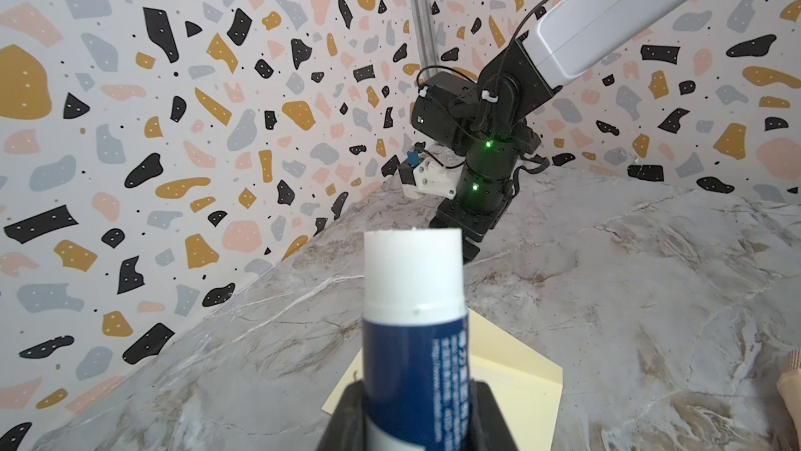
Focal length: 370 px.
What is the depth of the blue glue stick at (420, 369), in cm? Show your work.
Actual span ≈ 2.0 cm
Opposite edges: (364, 370), (468, 369)
Span in the image = √((468 - 364)² + (370 - 369)²) = 104 px
Distance = focal length × actual span / span in the image = 370 × 2.0 / 104 = 7.1 cm
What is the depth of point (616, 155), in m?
0.683
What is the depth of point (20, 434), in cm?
41.7
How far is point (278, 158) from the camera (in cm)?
60.0
